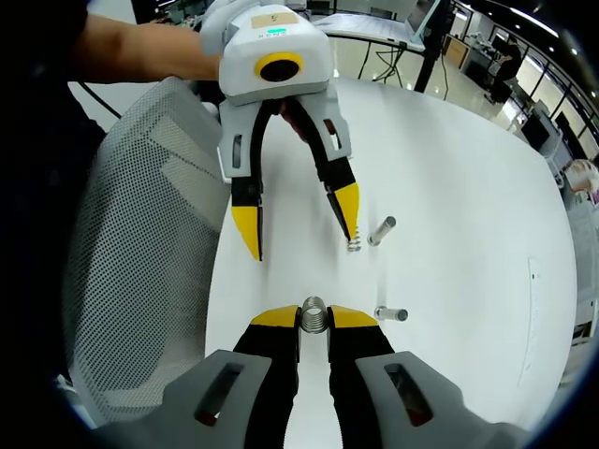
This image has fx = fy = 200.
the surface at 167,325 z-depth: 6.9 in
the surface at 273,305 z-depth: 8.0 in
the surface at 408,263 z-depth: 8.6 in
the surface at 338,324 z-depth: 3.4 in
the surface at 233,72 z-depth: 3.2 in
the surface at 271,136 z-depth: 12.1 in
